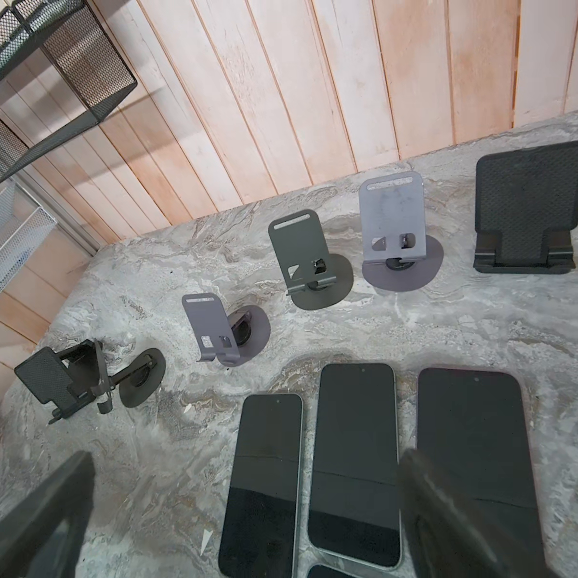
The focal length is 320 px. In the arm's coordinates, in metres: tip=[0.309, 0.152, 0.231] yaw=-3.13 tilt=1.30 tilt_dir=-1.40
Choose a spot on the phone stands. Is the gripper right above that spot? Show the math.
Phone stands: pixel (303, 251)
Where the gripper would land: (399, 572)
Error right in the picture ~ -0.010 m
Error up in the picture ~ 0.254 m
Picture right, in the arm's axes = (cos(yaw), sin(yaw)) = (cos(-3.13), sin(-3.13)) = (-1.000, -0.012)
Picture up, in the arm's axes = (-sin(yaw), cos(yaw)) = (0.012, -1.000)
Move = error right * picture right + error up * picture up = -0.010 * (-1.000, -0.012) + 0.254 * (0.012, -1.000) = (0.013, -0.254) m
Target = tip + move = (0.309, 0.152) + (0.013, -0.254) = (0.322, -0.102) m
Length of the move = sqrt(0.013**2 + (-0.254)**2) = 0.254 m
Lined up (within 0.02 m)? 0.254 >= 0.02, so no
